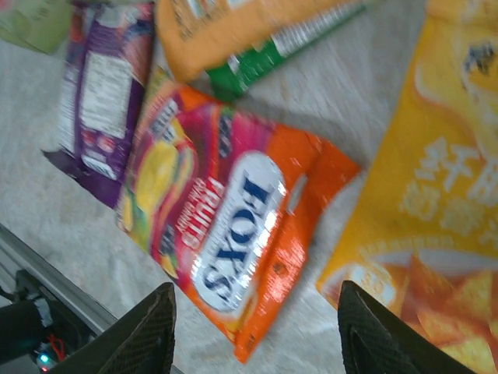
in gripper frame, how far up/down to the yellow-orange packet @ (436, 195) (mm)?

21 mm up

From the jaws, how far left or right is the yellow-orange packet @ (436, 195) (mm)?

66 mm right

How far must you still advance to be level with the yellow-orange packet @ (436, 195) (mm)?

31 mm

